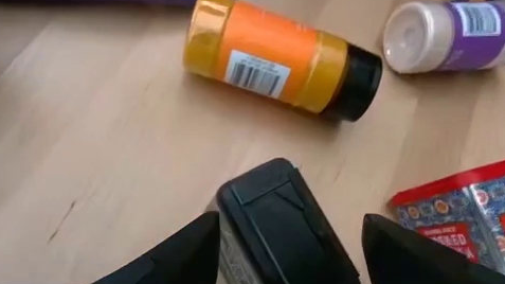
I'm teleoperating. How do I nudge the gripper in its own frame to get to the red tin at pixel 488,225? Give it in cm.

10.0 cm to the right, 2.3 cm down, 4.5 cm forward

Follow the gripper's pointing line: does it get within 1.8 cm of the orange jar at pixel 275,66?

no

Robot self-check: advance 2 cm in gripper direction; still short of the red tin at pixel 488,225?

yes

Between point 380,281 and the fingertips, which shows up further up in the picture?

the fingertips

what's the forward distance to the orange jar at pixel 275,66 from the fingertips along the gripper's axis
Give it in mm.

~101 mm

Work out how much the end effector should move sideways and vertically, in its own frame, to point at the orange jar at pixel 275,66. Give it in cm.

0.3 cm to the right, 4.5 cm up

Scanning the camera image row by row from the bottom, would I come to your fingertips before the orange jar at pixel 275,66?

yes

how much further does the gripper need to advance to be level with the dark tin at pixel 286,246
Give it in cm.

~0.6 cm

